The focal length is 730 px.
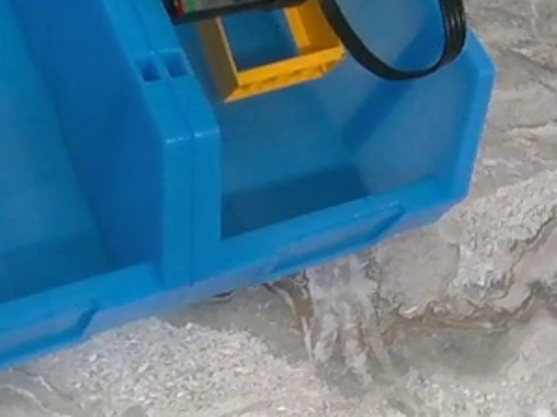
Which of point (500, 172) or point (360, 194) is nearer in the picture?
point (360, 194)

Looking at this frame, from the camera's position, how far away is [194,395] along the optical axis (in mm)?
330

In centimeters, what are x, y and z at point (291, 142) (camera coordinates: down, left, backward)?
(-3.7, -0.7, -41.1)

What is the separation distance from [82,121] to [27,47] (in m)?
0.08

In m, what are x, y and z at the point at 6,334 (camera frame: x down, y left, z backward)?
(0.046, 0.099, -0.263)

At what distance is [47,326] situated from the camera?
0.901 feet

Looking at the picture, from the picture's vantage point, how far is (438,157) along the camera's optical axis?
1.188 feet

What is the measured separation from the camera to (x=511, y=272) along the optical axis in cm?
42.6

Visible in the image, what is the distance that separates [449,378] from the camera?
1.245 ft

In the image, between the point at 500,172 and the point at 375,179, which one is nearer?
the point at 375,179

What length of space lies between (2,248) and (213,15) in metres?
0.14

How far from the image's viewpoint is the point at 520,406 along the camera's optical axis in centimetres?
38.6

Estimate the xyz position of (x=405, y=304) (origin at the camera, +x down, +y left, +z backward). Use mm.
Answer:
(51, -68, -392)

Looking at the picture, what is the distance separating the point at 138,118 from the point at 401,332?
0.19 meters

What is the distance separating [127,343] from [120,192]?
0.235ft

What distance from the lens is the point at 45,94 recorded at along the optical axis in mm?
373

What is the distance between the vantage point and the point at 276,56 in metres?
0.41

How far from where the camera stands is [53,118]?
0.37 metres

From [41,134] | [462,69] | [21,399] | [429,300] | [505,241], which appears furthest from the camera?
[505,241]

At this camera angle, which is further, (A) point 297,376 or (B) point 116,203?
(A) point 297,376

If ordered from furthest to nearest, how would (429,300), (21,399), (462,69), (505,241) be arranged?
(505,241) → (429,300) → (462,69) → (21,399)

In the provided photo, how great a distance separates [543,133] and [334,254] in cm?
21.3
